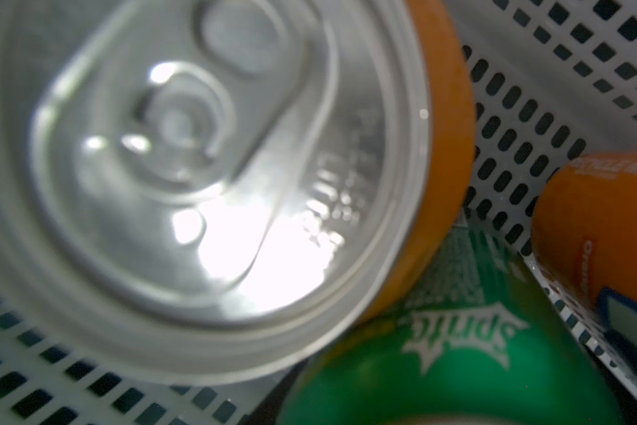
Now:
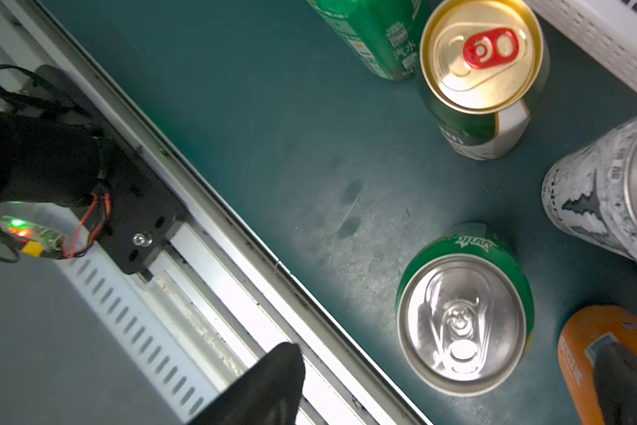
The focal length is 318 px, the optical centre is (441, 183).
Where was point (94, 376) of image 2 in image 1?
out of view
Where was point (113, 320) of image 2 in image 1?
out of view
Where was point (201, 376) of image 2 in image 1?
out of view
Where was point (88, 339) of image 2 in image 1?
out of view
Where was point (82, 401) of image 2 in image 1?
out of view
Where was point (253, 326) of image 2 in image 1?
out of view
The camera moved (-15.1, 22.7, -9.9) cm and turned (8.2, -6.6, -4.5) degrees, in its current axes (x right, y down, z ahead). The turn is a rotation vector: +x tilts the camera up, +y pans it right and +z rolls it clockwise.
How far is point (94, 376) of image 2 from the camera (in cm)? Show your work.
Same point in image 1: out of view, so can't triangulate
Depth ≈ 27.4 cm
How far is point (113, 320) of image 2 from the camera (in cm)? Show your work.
Same point in image 1: out of view, so can't triangulate
Depth ≈ 27.5 cm
